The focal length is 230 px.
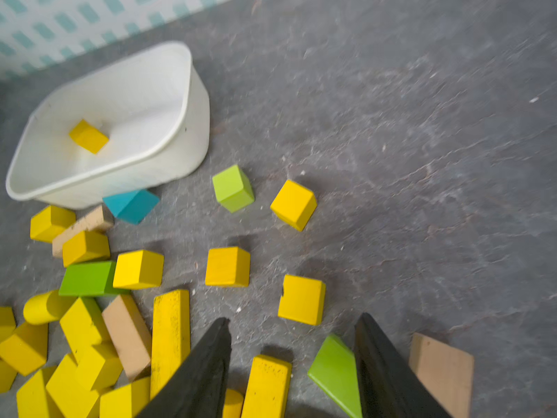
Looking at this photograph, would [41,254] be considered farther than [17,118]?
No

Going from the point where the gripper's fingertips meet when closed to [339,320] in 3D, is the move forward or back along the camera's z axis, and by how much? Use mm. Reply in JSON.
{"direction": "forward", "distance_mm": 100}

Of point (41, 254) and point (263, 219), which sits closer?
point (263, 219)

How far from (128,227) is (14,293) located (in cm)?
17.1

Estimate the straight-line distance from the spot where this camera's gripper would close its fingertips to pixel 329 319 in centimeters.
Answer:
11.6

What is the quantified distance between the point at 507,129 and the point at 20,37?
893mm

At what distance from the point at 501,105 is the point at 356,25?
0.660 feet

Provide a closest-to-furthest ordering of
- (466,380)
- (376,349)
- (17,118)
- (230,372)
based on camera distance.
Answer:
(376,349)
(466,380)
(230,372)
(17,118)

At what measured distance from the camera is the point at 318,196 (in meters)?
0.240

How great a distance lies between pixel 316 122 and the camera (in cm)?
27.2

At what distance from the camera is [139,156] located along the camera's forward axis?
242 mm

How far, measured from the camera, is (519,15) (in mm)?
242

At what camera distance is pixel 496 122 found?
211 mm

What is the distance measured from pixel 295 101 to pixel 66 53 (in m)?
0.620

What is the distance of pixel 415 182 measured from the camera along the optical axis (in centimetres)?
21.5

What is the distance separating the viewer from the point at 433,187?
0.685 feet

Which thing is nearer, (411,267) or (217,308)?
(411,267)

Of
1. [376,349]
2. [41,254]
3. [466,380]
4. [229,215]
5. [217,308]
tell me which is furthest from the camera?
[41,254]

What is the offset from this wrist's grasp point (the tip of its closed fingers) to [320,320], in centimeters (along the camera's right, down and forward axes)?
(2.8, 3.4, 8.9)

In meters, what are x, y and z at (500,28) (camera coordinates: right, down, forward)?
(0.250, -0.189, 0.244)

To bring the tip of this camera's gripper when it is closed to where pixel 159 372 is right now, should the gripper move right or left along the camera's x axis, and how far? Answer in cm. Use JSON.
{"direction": "left", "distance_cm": 10.8}

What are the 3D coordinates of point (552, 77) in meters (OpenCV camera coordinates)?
(0.267, -0.119, 0.210)

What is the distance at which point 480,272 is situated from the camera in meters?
0.177

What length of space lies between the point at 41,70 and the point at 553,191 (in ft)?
2.897

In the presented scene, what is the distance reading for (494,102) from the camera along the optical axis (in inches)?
8.60

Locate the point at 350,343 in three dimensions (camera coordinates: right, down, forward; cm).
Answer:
(5.8, 10.0, 18.8)

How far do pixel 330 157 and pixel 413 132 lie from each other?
87 millimetres
